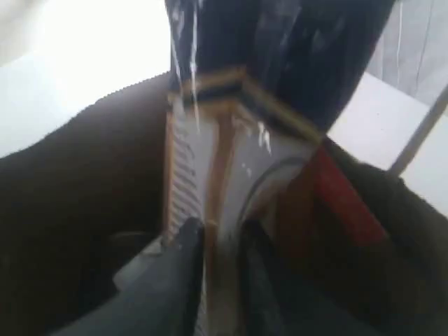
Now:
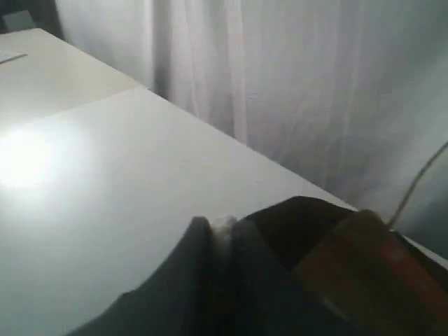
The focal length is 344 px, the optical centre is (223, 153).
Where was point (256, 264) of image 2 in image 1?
on the gripper
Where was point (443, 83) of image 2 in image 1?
out of view
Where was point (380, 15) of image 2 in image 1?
out of view
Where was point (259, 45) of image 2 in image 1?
out of view
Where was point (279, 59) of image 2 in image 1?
out of view
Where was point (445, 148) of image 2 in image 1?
out of view
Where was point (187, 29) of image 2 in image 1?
out of view
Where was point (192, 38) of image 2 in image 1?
out of view
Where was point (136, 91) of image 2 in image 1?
out of view
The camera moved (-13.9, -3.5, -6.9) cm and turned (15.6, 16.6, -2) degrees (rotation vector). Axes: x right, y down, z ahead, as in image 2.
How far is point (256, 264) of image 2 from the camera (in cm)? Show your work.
Match in image 1: it moves with the camera, so can't triangulate
Estimated depth: about 8.7 cm
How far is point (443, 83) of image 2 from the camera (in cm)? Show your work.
Match in image 1: out of view, so can't triangulate
Estimated depth: about 53.7 cm
